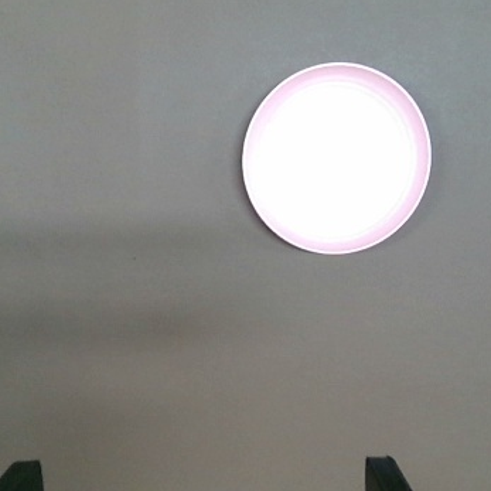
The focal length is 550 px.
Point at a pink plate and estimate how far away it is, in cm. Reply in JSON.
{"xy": [337, 142], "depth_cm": 58.3}
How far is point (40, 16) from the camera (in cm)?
56.9
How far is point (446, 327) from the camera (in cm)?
63.2
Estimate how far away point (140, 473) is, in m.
0.67
